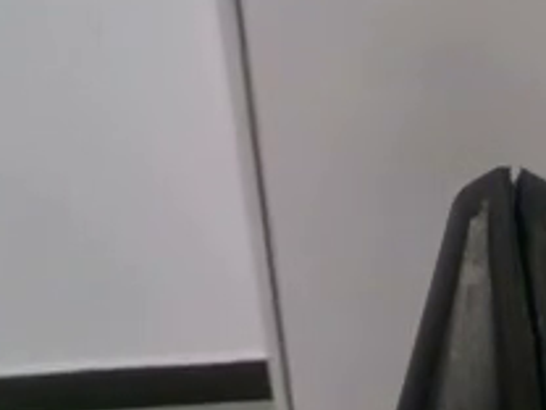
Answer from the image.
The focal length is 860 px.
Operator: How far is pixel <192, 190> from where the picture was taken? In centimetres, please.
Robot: ~78.8 centimetres
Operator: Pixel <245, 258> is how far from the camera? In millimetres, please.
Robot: ~840 millimetres
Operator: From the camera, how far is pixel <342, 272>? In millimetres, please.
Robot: ~504 millimetres
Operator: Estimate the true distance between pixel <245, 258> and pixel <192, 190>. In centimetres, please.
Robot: ~9.3 centimetres
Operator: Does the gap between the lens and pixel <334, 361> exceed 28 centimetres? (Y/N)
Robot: Y
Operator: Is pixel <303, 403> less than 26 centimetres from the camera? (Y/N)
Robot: N
